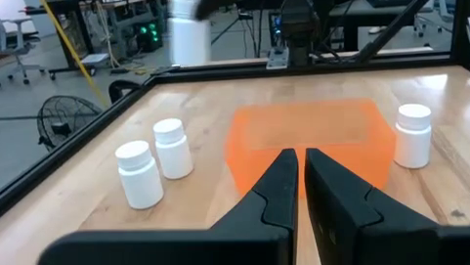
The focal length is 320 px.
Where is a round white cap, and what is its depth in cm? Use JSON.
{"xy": [414, 113], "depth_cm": 36.8}
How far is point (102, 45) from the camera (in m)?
3.964
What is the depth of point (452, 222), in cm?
30.1
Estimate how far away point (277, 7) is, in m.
1.307
